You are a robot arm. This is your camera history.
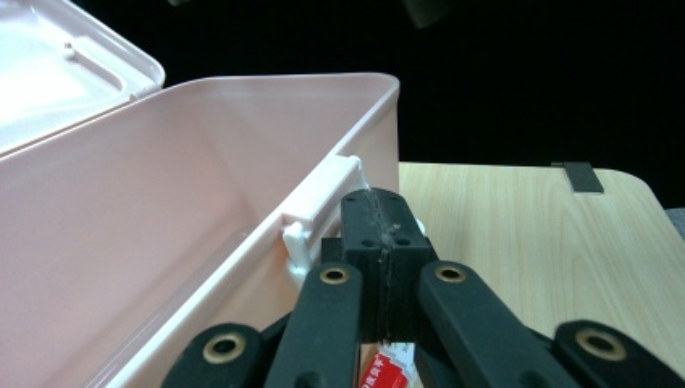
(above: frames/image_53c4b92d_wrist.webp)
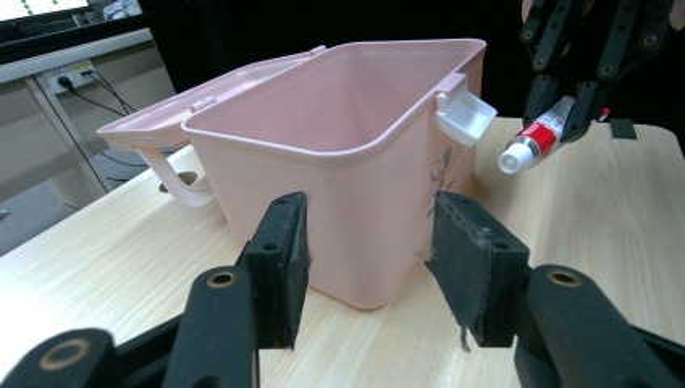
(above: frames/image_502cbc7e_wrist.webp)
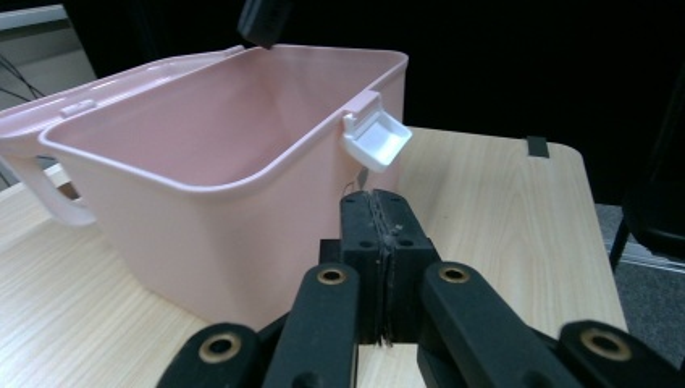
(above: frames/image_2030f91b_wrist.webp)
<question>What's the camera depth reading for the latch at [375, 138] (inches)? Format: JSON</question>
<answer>{"estimate_in": 8.3}</answer>
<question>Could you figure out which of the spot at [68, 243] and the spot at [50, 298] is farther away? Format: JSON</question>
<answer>{"estimate": "spot at [68, 243]"}</answer>
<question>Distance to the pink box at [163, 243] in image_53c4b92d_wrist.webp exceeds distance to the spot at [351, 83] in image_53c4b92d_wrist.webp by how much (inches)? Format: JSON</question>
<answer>{"estimate_in": 1.6}</answer>
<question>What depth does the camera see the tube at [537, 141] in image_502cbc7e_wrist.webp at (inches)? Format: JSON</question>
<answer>{"estimate_in": 8.3}</answer>
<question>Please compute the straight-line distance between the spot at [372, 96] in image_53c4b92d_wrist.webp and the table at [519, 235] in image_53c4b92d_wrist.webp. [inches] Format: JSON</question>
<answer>{"estimate_in": 6.0}</answer>
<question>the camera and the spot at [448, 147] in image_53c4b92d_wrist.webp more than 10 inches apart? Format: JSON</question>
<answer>{"estimate": true}</answer>
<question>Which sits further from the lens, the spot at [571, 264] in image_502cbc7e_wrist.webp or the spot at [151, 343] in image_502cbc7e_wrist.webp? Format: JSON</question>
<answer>{"estimate": "spot at [571, 264] in image_502cbc7e_wrist.webp"}</answer>
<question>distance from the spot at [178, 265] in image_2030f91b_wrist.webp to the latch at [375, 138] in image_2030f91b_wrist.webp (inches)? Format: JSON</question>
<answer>{"estimate_in": 5.3}</answer>
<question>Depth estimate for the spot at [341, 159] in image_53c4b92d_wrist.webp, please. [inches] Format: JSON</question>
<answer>{"estimate_in": 4.0}</answer>
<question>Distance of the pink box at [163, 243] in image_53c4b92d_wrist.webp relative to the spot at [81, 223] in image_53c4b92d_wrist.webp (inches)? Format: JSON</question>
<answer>{"estimate_in": 2.1}</answer>
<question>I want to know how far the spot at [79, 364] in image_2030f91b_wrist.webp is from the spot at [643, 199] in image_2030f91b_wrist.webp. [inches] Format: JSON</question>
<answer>{"estimate_in": 17.7}</answer>
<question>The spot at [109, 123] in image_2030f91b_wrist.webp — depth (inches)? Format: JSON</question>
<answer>{"estimate_in": 9.1}</answer>
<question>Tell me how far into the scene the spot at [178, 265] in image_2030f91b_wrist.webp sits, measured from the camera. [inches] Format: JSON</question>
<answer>{"estimate_in": 7.7}</answer>
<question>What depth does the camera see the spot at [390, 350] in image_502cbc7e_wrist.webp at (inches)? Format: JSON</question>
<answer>{"estimate_in": 8.6}</answer>
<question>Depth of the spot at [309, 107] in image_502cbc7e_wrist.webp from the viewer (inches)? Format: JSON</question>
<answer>{"estimate_in": 13.8}</answer>
